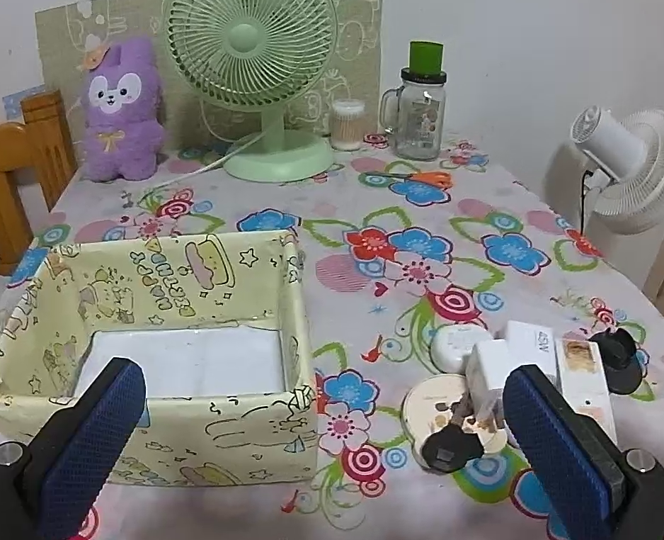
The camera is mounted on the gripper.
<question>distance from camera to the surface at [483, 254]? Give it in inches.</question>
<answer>Roughly 18 in</answer>
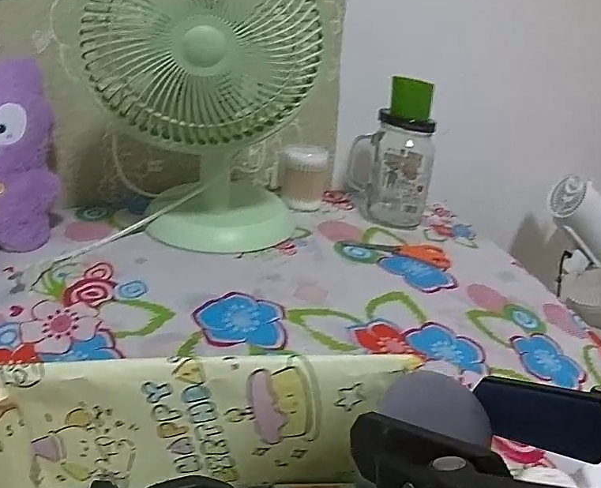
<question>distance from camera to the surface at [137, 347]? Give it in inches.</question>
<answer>Roughly 13 in</answer>
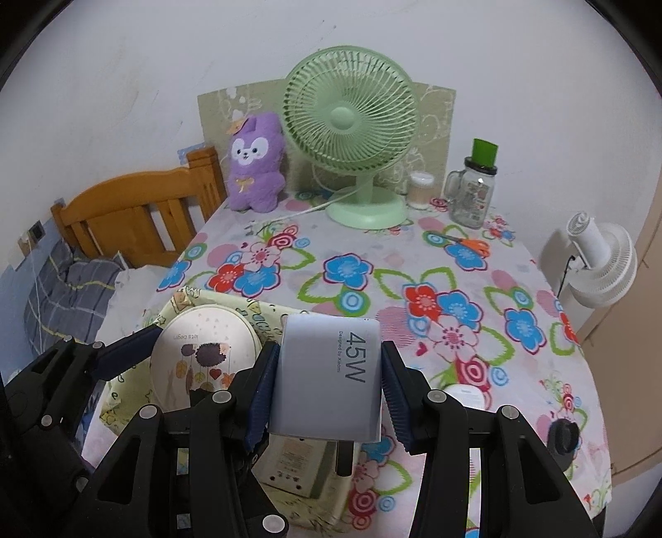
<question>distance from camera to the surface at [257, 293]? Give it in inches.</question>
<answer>Roughly 14 in</answer>
